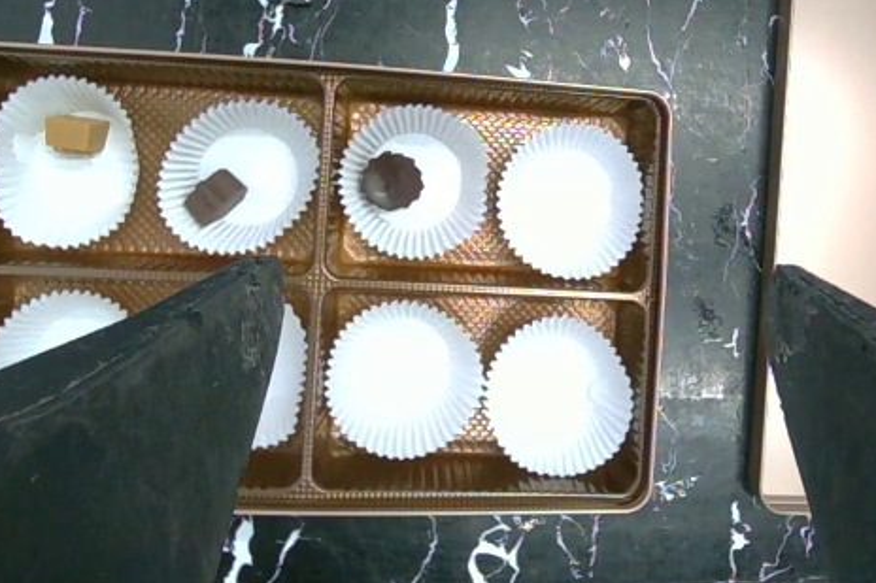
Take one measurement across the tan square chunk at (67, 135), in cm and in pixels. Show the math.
Real size ≈ 2.6 cm
Edge pixels: (46, 133), (106, 139)
Size in the image = √((106 − 46)² + (139 − 133)²) = 60 px
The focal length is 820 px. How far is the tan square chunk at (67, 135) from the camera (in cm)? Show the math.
Distance = focal length × real size / size in the image = 820 × 2.6 / 60 = 35.5 cm
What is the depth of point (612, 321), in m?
0.41
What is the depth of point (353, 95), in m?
0.39
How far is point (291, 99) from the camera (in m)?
0.40
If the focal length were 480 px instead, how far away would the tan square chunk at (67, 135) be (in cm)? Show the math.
Distance = focal length × real size / size in the image = 480 × 2.6 / 60 = 20.8 cm
